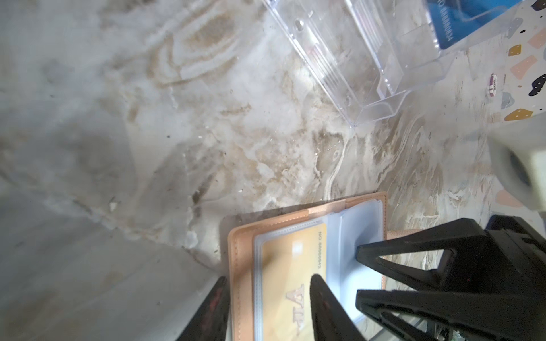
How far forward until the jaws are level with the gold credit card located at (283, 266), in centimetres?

2.4 cm

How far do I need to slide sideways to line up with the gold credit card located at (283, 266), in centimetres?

1.0 cm to the right

